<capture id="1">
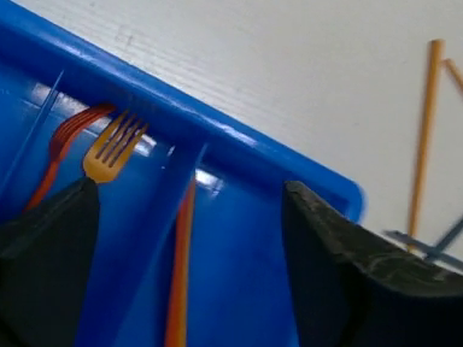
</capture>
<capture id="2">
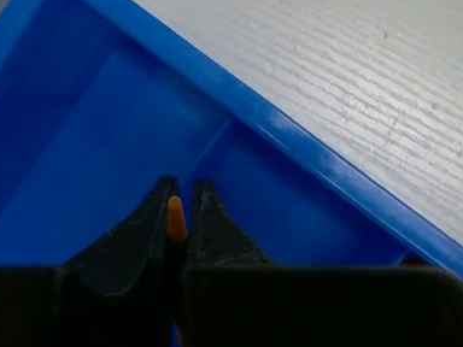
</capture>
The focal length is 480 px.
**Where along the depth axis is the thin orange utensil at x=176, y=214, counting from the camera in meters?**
Measured from the camera, the thin orange utensil at x=176, y=214 is 0.111 m away.

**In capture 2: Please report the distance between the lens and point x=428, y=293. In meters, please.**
In camera coordinates, point x=428, y=293 has a depth of 0.036 m.

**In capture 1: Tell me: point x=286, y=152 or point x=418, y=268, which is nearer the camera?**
Between point x=286, y=152 and point x=418, y=268, the one closer to the camera is point x=418, y=268.

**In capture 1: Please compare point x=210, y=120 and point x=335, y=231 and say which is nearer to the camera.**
Weighing point x=210, y=120 against point x=335, y=231 for camera distance, the nearer is point x=335, y=231.

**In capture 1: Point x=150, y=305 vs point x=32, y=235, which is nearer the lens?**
Comparing how far point x=150, y=305 and point x=32, y=235 are from the camera, the nearer is point x=32, y=235.

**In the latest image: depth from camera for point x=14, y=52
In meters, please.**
Point x=14, y=52 is at a depth of 0.175 m.

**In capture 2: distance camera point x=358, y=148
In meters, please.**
The camera sees point x=358, y=148 at a depth of 0.240 m.

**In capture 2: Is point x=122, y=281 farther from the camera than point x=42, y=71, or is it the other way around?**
Measured from the camera, the farther of point x=122, y=281 and point x=42, y=71 is point x=42, y=71.

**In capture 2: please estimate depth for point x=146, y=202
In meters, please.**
Point x=146, y=202 appears at a camera distance of 0.119 m.

